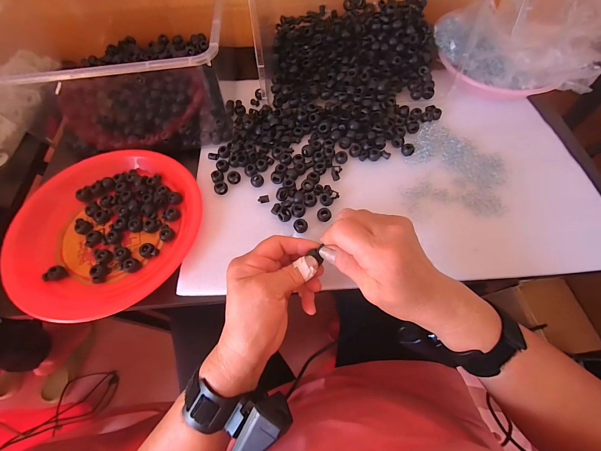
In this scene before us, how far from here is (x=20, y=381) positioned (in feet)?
3.016

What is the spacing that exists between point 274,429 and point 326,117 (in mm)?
390

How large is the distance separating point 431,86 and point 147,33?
0.500 m

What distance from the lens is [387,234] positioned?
225mm

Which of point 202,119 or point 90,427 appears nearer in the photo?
point 202,119

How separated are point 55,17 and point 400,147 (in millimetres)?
598

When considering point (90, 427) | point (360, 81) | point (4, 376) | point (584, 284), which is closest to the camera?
point (360, 81)

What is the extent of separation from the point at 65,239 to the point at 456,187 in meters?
0.511

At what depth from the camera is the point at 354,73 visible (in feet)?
1.427

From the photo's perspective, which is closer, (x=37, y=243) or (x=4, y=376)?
(x=37, y=243)

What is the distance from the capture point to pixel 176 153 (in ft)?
1.317

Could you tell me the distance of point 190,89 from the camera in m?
0.416

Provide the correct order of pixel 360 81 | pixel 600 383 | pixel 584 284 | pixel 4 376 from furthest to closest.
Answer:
pixel 4 376
pixel 584 284
pixel 360 81
pixel 600 383

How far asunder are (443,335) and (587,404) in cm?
12.7

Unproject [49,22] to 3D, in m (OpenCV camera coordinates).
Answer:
(-0.420, -0.338, 0.464)

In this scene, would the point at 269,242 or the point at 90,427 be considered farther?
the point at 90,427

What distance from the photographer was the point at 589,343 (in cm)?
56.4

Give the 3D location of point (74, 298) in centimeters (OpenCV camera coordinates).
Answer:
(-25.9, 8.3, 31.8)

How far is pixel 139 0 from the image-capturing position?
0.463 m

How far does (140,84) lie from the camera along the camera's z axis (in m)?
0.418

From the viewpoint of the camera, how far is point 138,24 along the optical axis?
48.7 centimetres

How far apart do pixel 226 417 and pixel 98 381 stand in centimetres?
95.9

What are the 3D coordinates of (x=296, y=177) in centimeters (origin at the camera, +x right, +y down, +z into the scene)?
(-0.5, -6.6, 37.9)
